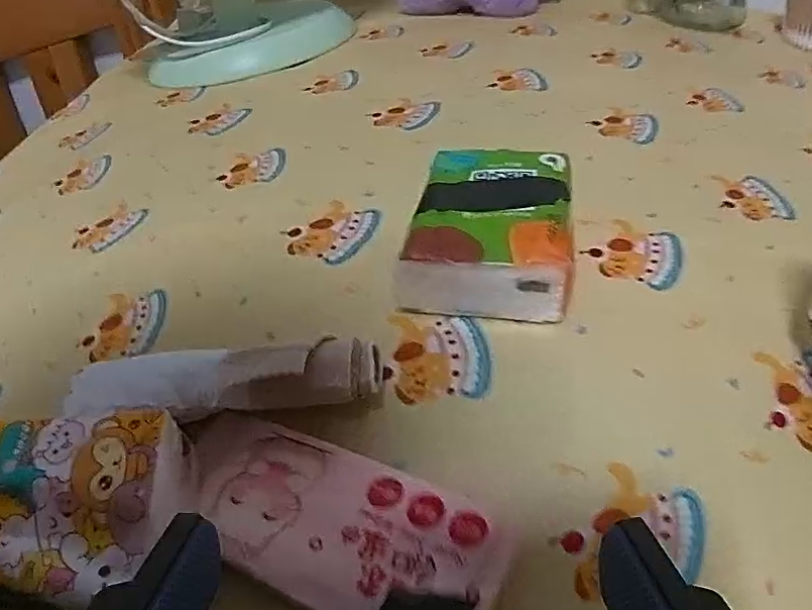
[request] Which direction in the image, down or up, should the grey rolled cloth at (x=232, y=382) be moved toward the green tissue pack at (x=489, y=245)?
[reply] up
[request] Does the green tissue pack at (x=489, y=245) measure under 1in across? Return a boolean.
[reply] false
[request] Horizontally in the photo, is the path from the grey rolled cloth at (x=232, y=382) to the green tissue pack at (x=489, y=245) to the right or to the left?
[reply] right
[request] To reach the green tissue pack at (x=489, y=245), does the pink tissue pack at (x=358, y=543) need to go left or right, judging by the image?
[reply] right
[request] In the image, does the grey rolled cloth at (x=232, y=382) appear up or down from the pink tissue pack at (x=358, y=543)?
[reply] up
